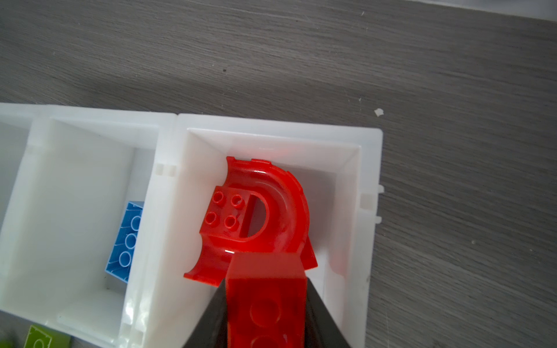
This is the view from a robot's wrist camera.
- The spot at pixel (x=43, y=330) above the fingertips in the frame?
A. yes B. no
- B
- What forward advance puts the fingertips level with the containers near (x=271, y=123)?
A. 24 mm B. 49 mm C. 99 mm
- B
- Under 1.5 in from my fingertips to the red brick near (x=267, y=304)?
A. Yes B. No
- A
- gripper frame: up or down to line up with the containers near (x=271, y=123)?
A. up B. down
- A
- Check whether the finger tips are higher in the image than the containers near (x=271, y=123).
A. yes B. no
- B
